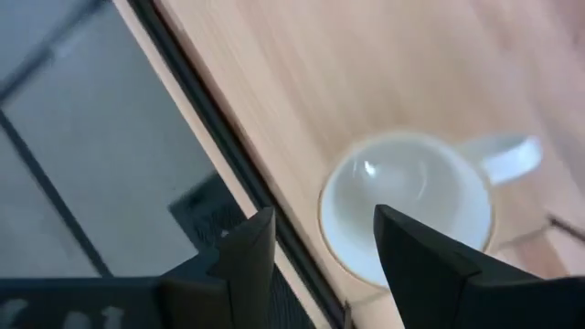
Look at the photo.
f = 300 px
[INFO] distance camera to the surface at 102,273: 5.1 ft
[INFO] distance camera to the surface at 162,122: 4.3 ft
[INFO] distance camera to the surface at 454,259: 0.2 ft
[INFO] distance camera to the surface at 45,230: 5.3 ft
